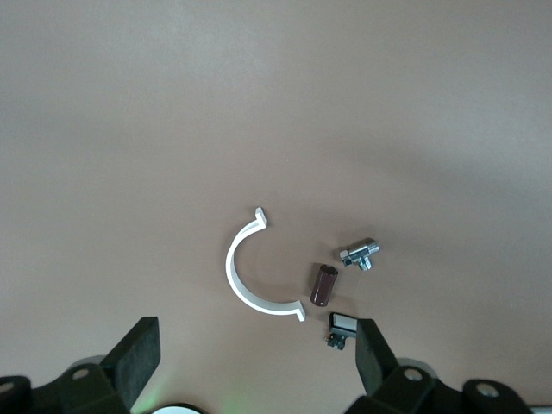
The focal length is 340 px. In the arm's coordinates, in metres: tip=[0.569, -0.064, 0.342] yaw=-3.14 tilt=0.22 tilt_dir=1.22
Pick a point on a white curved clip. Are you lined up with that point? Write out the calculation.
White curved clip: pixel (271, 308)
Spot straight below the gripper: (289, 185)
Error right in the picture ≈ -0.030 m
Error up in the picture ≈ -0.205 m
Picture right, in the arm's axes = (cos(yaw), sin(yaw)) = (cos(-3.14), sin(-3.14)) = (-1.000, -0.002)
Picture up, in the arm's axes = (-sin(yaw), cos(yaw)) = (0.002, -1.000)
Move = error right × picture right + error up × picture up = -0.030 × (-1.000, -0.002) + (-0.205) × (0.002, -1.000) = (0.030, 0.205) m
New position = tip + move = (0.569, -0.064) + (0.030, 0.205) = (0.599, 0.141) m
Distance to move = √(0.030² + 0.205²) = 0.207 m
Lined up (within 0.02 m)? 0.207 ≥ 0.02, so no
